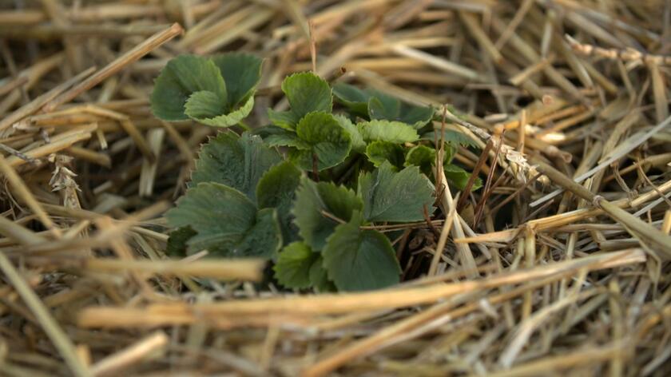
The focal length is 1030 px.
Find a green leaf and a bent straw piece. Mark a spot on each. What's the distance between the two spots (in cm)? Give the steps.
Green leaf: at (226, 222), depth ≈ 52.1 cm
Bent straw piece: at (367, 299), depth ≈ 46.6 cm
Difference across the image ≈ 7.7 cm
Depth difference = 52.1 - 46.6 = 5.5 cm
Distance = sqrt(difference across the image^2 + depth difference^2) = sqrt(7.7^2 + 5.5^2) = 9.5 cm
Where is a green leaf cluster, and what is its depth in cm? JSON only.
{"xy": [303, 173], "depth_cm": 51.6}
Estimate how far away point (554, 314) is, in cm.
48.6
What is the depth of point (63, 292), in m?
0.50
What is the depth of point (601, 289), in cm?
49.3
